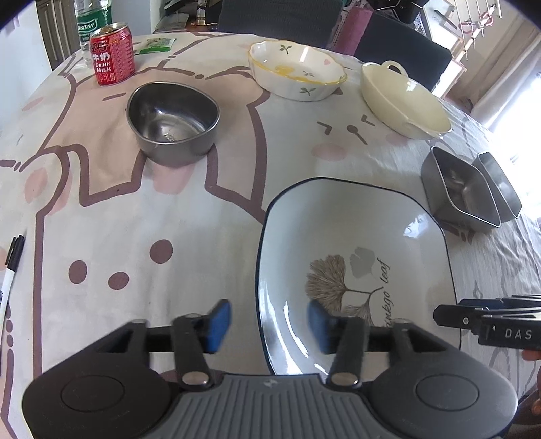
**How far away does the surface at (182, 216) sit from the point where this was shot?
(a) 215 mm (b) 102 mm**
a

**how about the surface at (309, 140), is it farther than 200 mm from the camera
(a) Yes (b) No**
a

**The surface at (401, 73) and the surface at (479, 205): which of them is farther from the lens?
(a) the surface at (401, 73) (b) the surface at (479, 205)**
a

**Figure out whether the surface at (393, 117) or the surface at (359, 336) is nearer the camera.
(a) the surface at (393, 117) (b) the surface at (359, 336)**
b

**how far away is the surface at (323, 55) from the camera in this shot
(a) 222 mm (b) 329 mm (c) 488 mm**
b

